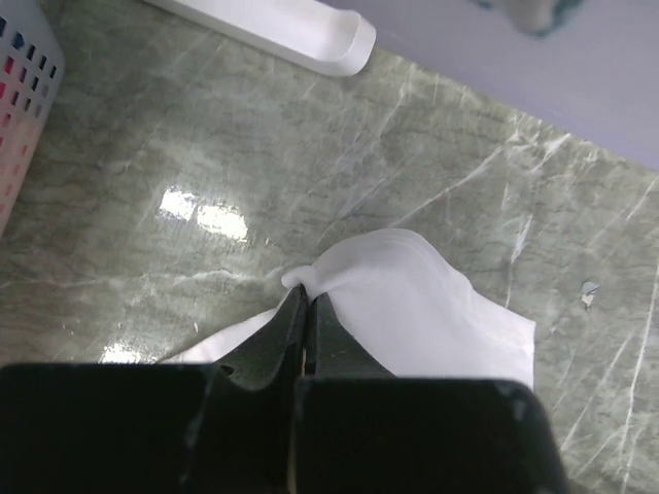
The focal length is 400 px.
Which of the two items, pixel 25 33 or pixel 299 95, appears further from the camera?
pixel 299 95

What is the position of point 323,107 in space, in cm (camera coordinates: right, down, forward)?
(-0.2, -8.3, 23.5)

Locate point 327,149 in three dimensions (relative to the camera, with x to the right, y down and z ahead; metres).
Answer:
(0.000, -0.059, 0.237)

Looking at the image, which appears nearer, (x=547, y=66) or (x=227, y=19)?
(x=227, y=19)

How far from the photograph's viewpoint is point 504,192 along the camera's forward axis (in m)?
0.248

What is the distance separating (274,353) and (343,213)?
0.160 metres

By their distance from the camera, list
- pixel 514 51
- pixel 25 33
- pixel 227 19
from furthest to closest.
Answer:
pixel 514 51, pixel 227 19, pixel 25 33

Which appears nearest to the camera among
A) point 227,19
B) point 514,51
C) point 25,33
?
point 25,33

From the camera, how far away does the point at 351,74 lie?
22.8 centimetres

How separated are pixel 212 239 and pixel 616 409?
11.04 inches

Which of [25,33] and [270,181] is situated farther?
[270,181]

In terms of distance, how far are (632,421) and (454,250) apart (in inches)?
6.62

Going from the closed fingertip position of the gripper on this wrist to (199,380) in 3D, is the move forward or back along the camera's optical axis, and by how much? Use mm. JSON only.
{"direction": "back", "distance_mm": 114}

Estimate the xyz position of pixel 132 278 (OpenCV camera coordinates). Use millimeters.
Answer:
(-112, 16, 229)

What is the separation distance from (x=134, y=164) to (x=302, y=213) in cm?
9.9

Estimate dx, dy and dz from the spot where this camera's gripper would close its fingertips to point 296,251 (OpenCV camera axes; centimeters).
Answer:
(-1.3, -1.7, 8.8)

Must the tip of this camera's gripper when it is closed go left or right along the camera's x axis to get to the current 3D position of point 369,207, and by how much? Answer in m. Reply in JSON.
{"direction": "right", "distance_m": 0.030}

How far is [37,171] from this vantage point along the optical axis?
0.222 meters

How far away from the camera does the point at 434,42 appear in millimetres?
233

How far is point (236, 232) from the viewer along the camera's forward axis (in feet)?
0.766

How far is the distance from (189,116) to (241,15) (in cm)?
6.1

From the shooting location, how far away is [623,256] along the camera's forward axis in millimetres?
258

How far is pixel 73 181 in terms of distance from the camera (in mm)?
224

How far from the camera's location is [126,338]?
23.0cm

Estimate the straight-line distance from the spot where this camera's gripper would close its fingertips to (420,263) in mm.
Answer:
95

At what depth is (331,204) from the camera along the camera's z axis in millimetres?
238

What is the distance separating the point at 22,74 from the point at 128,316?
5.07 inches
